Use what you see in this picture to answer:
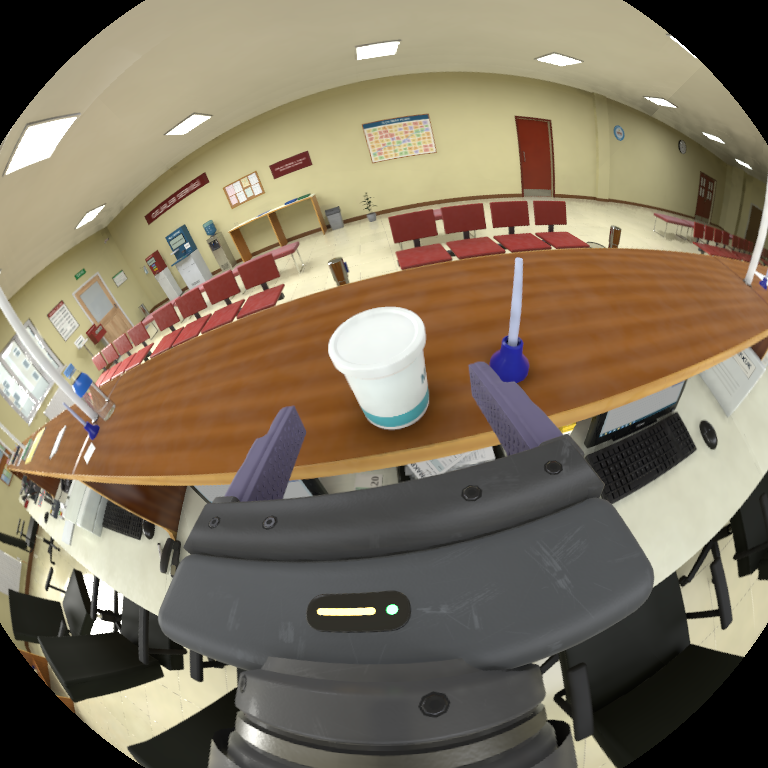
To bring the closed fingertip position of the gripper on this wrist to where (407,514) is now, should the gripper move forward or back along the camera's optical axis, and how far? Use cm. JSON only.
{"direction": "back", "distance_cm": 9.8}

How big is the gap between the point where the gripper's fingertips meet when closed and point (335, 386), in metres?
0.159

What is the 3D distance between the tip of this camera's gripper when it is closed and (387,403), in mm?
64

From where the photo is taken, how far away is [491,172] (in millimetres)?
4513

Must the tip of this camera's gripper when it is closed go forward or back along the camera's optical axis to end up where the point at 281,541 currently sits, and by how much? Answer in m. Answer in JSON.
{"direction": "back", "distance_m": 0.099}

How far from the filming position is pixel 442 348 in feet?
0.996

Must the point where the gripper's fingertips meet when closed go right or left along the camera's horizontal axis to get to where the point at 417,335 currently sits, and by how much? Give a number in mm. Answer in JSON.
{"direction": "right", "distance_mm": 25}

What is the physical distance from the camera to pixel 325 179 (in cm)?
456.2

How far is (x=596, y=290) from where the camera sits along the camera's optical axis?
0.318 metres

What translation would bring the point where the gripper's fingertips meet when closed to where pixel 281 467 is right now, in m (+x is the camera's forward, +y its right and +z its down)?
(-0.034, -0.048, 0.030)

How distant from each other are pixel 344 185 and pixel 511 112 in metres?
4.224

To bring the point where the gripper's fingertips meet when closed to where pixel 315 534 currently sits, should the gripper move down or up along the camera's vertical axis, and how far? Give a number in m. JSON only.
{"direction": "down", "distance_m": 0.025}

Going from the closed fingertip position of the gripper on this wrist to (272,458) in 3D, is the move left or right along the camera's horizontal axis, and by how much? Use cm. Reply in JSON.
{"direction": "left", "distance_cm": 5.0}

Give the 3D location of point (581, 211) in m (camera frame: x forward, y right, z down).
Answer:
(3.884, 4.194, -3.663)

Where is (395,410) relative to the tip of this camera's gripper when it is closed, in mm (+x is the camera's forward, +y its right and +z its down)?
(71, 10, 12)

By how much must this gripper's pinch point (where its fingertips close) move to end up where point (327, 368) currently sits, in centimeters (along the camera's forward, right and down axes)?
(17.3, -6.8, -2.8)

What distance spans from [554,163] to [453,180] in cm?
276.9

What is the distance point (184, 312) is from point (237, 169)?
4143 mm

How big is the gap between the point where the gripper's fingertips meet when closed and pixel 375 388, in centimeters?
5.1

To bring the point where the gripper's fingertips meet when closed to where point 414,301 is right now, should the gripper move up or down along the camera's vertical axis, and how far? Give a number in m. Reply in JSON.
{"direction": "up", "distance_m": 0.129}
